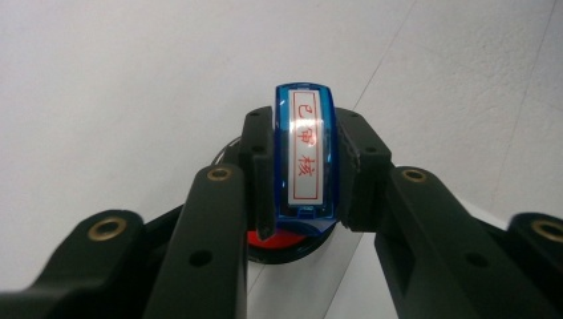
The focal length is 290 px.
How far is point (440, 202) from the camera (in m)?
0.069
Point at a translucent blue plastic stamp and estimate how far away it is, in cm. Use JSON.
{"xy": [306, 178], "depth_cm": 9.9}
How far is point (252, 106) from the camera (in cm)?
17.5
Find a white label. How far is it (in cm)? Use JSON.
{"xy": [306, 161], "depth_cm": 10.0}
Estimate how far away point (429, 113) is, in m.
0.178
